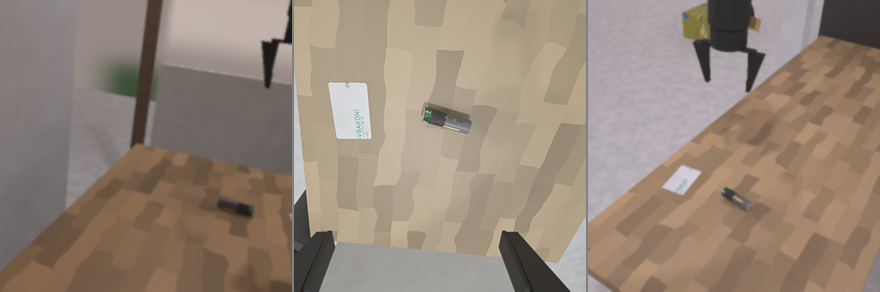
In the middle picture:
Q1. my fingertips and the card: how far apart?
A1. 10.8 in

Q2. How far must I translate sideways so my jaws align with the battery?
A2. 1.6 in to the right

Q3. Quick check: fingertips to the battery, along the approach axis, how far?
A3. 9.2 in

